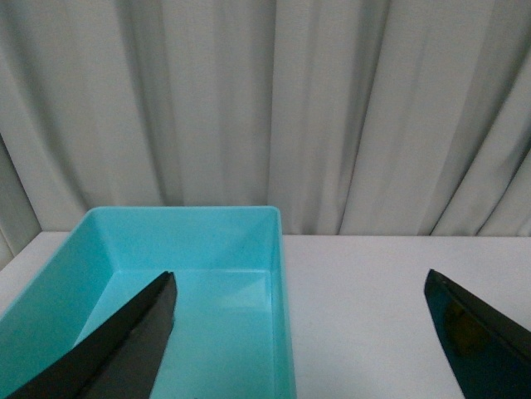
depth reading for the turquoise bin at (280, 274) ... 31.9 cm
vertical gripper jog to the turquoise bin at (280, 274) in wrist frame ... down 14.9 cm
